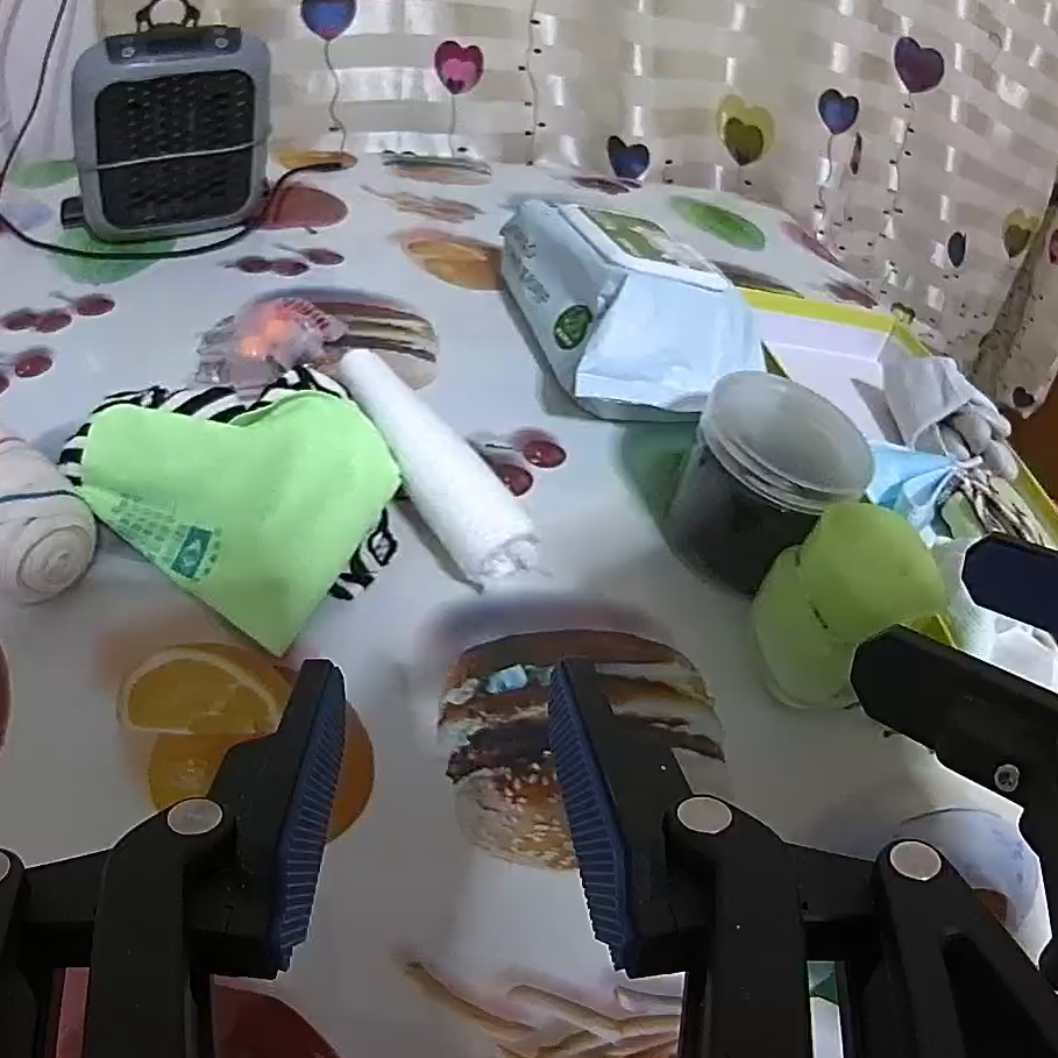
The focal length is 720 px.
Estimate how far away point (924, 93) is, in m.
0.582
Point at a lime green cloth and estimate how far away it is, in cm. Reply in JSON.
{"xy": [253, 509], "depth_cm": 23.3}
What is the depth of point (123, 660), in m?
0.206
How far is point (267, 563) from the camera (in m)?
0.226
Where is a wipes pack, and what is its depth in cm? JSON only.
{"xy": [633, 320], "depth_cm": 29.2}
